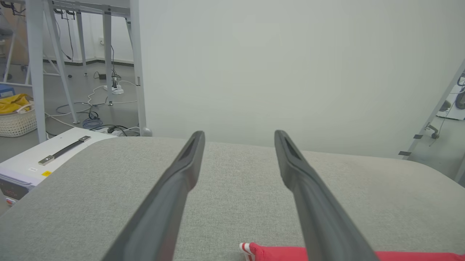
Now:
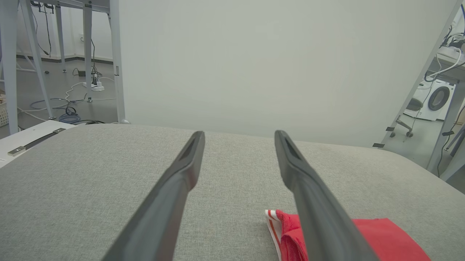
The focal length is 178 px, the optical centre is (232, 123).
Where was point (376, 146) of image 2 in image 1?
[402, 154]
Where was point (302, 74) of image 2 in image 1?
[326, 82]
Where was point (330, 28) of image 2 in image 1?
[357, 33]
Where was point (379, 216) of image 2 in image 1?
[413, 245]
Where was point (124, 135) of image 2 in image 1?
[148, 151]
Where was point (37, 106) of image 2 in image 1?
[62, 111]
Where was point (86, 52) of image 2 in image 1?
[106, 56]
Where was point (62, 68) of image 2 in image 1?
[84, 72]
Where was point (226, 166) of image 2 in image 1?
[252, 188]
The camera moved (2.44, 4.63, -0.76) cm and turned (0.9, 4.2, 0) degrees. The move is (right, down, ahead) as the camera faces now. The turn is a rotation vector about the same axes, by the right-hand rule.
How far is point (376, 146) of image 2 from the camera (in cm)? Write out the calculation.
Same point in image 1: (402, 154)
Lens distortion: too large to triangulate
Depth ≈ 85.1 cm
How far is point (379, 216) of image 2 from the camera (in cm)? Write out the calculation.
Same point in image 1: (413, 245)
Lens distortion: too large to triangulate
Depth ≈ 30.4 cm
